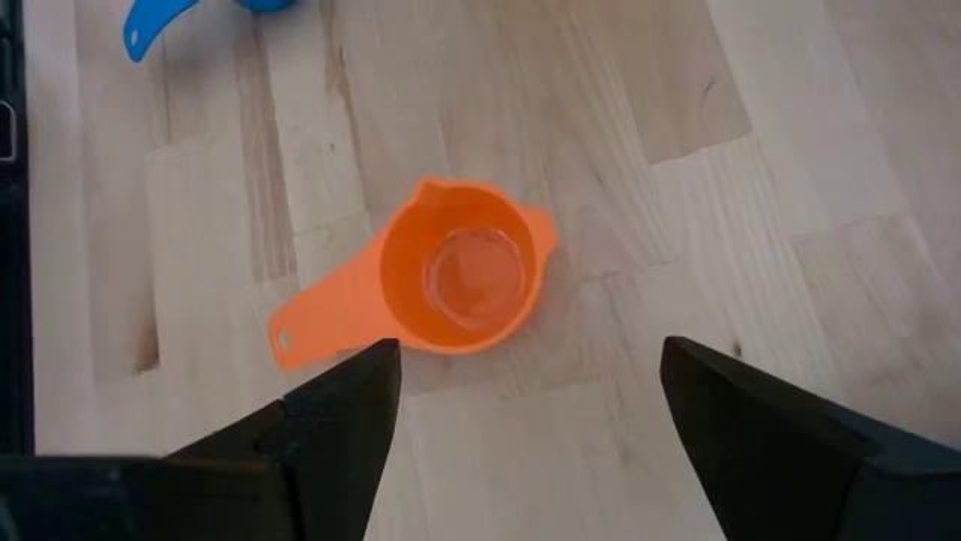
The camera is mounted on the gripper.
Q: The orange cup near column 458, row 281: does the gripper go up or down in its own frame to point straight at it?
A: down
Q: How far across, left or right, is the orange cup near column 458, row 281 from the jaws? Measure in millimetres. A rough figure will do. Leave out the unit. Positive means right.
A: -23
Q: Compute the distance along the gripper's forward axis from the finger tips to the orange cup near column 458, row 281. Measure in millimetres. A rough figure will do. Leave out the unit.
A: 124
